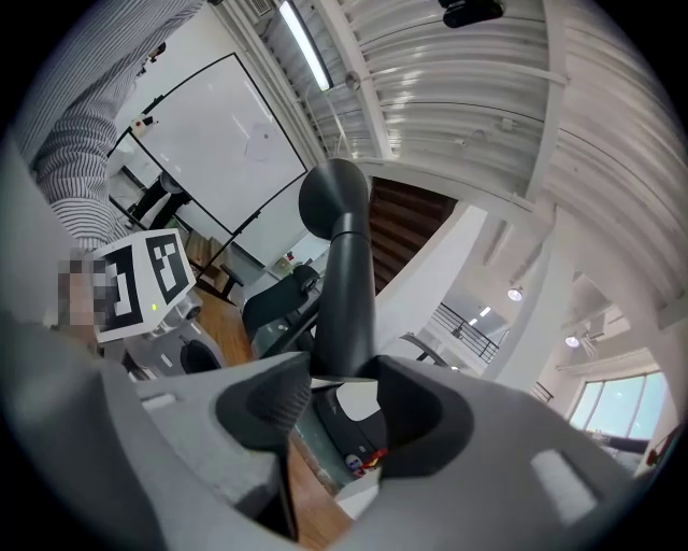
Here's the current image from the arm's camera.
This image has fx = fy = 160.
Input: Less than 1.4 m from the camera: is that where the point at 369,151 is? Write 1 for yes and 0 for no.
Output: 0
Input: What's the camera's distance to the point at 329,154? Report lengths in metres.
Output: 2.81 m
Input: camera to the point at 430,351 longer than camera to the point at 440,165? Write 1 for yes and 0 for no.
Output: 0
Input: I'd like to know the distance between the point at 369,151 and the point at 440,165. Report lengths in metres.
Output: 1.18 m
Input: For this image, is the point at 358,345 less than 0.05 m away from the camera? Write 1 for yes and 0 for no.
Output: 0
